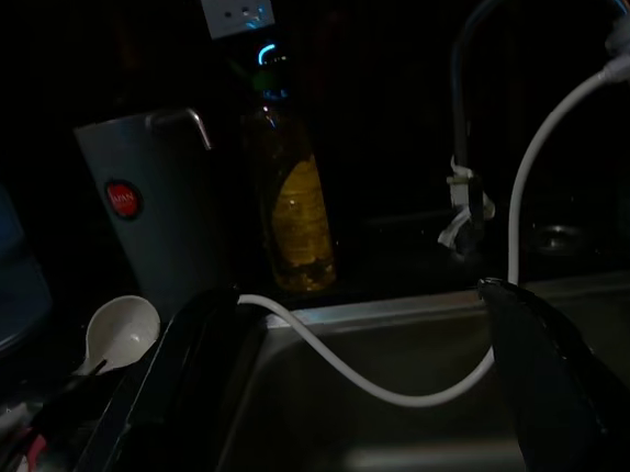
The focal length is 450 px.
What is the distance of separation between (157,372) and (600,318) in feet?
1.763

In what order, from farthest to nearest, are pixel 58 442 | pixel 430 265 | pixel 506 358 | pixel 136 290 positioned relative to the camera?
pixel 136 290 > pixel 430 265 > pixel 58 442 > pixel 506 358

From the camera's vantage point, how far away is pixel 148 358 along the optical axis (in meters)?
0.075

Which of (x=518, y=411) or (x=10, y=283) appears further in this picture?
(x=10, y=283)

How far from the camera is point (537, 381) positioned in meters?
0.077

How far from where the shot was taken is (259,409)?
447 mm

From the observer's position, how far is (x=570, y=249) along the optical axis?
517 millimetres

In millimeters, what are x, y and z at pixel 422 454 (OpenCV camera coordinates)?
(129, 263, 532)

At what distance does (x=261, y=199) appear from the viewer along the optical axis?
21.47 inches

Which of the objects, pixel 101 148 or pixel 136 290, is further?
pixel 136 290

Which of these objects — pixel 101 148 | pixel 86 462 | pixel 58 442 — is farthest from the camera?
pixel 101 148

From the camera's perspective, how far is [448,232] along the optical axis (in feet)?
1.614

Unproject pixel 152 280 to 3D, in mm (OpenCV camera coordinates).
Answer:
(-188, 51, 515)

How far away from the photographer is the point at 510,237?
0.475 metres

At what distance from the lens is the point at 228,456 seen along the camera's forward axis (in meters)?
0.377

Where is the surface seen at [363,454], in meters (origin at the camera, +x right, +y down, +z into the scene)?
(0.060, 0.267, 0.542)

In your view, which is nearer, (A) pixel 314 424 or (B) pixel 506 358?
(B) pixel 506 358

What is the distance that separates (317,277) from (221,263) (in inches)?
4.75

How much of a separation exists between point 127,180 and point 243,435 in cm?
28.1

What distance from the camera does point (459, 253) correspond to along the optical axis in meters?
0.542

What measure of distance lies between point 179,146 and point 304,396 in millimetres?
310

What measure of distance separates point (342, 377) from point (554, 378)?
0.456 metres

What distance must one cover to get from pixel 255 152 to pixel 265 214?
80mm
